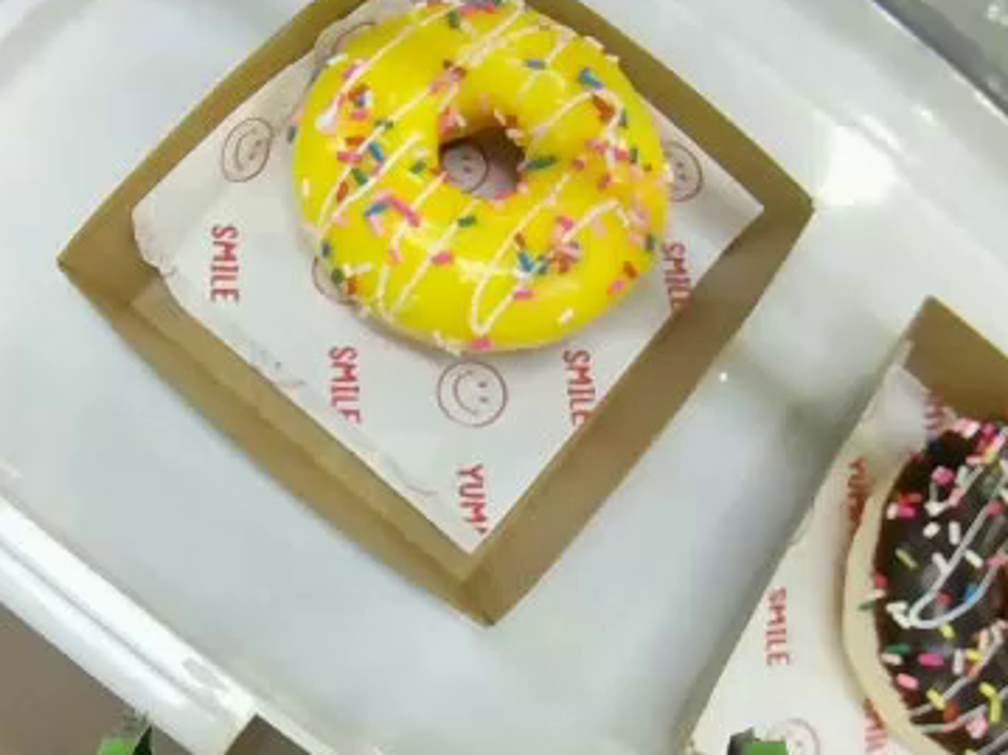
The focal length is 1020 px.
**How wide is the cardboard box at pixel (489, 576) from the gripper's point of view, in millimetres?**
135 mm or so.

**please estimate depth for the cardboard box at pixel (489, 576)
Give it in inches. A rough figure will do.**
That's 9 in.

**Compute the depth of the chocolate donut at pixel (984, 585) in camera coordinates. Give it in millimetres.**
Roughly 220 mm.

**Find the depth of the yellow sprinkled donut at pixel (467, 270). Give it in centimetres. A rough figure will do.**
Its depth is about 23 cm.

